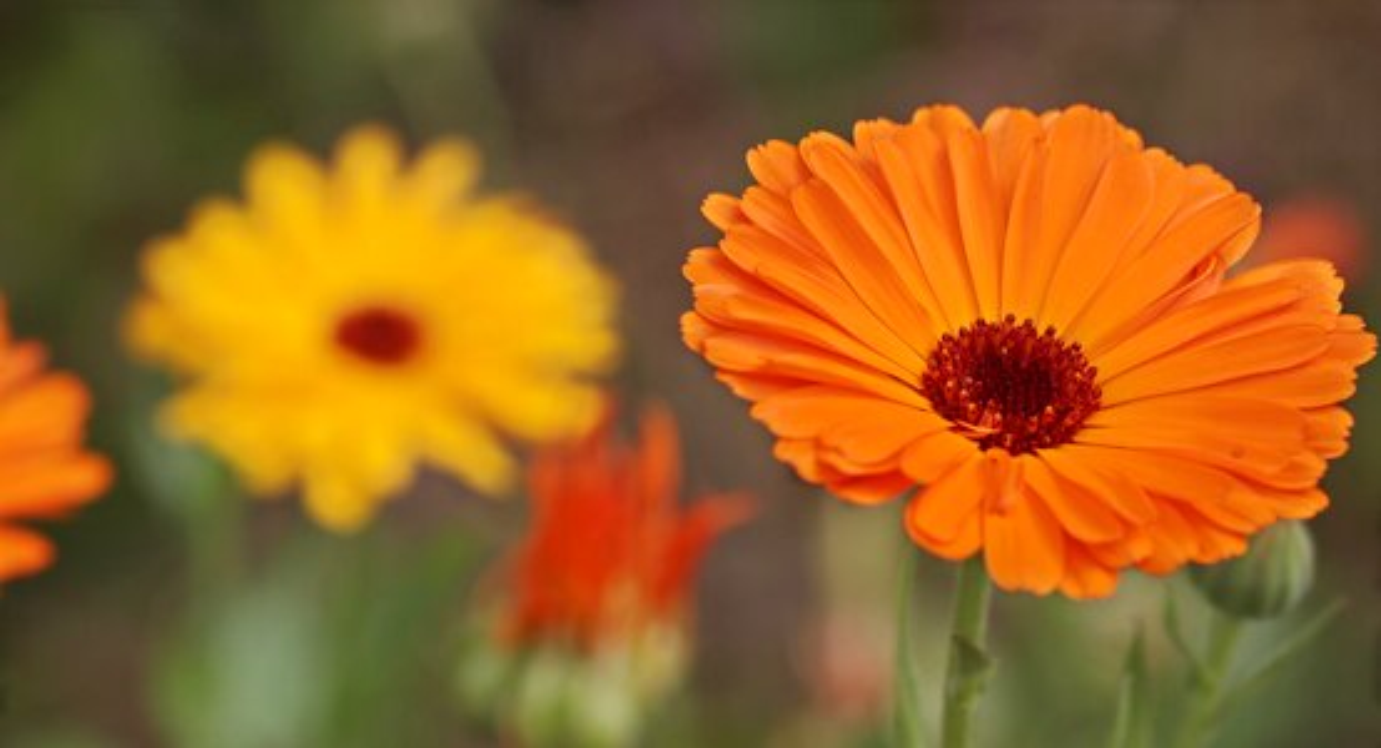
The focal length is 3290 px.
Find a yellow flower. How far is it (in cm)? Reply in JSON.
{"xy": [372, 322], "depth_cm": 48.1}
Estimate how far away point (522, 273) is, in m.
0.486
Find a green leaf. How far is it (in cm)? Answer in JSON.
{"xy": [1282, 656], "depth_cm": 31.6}
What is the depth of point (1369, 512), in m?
0.633
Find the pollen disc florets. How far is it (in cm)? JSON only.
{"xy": [1010, 385], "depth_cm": 30.6}
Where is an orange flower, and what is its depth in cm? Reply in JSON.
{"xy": [1028, 342], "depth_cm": 31.1}
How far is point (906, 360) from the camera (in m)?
0.301
